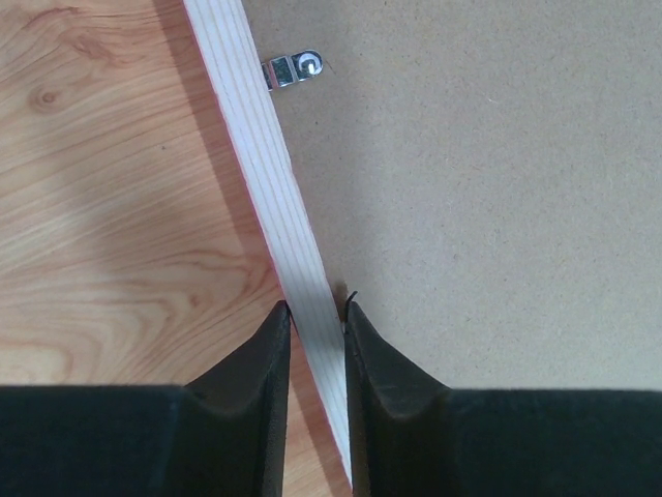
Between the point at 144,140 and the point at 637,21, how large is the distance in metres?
0.170

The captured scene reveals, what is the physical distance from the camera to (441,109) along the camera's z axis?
0.144 meters

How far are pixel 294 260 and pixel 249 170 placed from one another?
3.0 centimetres

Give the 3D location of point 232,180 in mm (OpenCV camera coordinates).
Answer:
(-32, -22, 142)

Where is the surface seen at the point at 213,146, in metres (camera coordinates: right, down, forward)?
(-0.037, -0.032, 0.138)

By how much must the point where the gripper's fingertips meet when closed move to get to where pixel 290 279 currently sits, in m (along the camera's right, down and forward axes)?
(-0.009, -0.011, -0.013)

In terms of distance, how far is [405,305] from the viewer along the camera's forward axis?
0.158 metres

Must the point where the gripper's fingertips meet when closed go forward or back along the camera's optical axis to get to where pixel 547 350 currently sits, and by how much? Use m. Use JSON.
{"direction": "forward", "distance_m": 0.030}

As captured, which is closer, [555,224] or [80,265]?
[80,265]

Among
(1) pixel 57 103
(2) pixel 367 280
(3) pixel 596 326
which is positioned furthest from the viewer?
(3) pixel 596 326

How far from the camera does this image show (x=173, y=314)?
0.147 metres

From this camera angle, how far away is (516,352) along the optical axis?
0.176 meters

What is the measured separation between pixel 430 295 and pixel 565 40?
97mm

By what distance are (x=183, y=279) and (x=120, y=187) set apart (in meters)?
0.034

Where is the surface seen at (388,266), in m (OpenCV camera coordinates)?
(0.019, 0.006, 0.153)

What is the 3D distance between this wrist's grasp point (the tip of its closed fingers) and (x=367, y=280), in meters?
0.019

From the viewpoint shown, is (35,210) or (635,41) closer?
(35,210)

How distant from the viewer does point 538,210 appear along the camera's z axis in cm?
16.3

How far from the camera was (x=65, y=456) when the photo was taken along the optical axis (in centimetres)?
3.1

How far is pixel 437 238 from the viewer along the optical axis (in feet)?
0.506

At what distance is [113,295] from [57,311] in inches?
0.68

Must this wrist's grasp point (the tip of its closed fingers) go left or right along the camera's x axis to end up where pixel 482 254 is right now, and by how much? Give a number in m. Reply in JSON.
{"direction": "right", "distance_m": 0.058}

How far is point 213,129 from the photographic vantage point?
0.450 ft

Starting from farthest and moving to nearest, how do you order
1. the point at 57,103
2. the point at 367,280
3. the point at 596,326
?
the point at 596,326
the point at 367,280
the point at 57,103

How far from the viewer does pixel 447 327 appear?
165 millimetres

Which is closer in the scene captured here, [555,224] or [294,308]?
[294,308]

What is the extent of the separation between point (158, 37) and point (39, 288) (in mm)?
84
